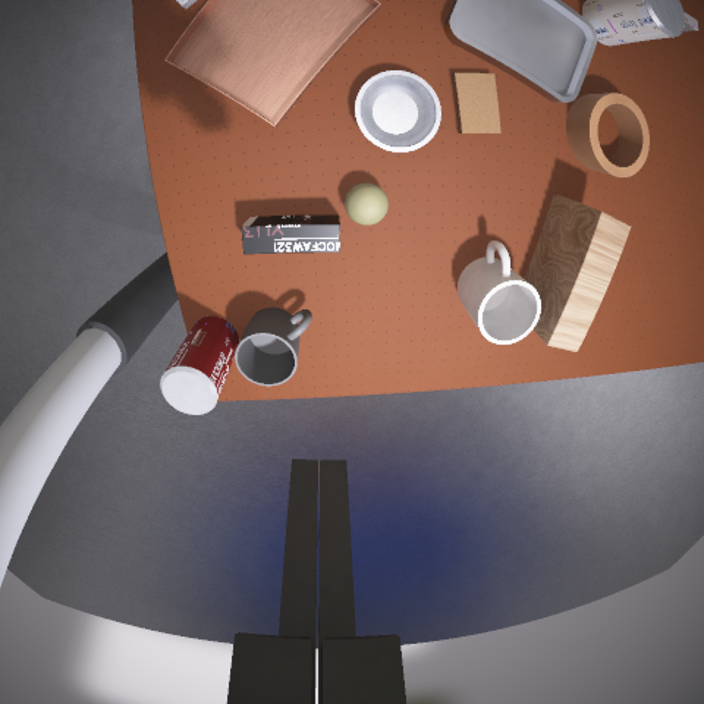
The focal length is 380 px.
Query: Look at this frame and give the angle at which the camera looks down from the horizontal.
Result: 58°
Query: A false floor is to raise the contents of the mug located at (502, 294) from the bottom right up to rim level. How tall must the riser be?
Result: 3.0in
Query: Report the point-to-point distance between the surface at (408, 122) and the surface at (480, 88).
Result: 3.5in
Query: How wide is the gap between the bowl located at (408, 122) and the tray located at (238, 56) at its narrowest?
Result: 1.7in
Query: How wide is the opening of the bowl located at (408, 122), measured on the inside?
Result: 3.1in
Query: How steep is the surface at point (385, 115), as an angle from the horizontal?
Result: 0°
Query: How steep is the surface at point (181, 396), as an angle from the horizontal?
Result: 0°
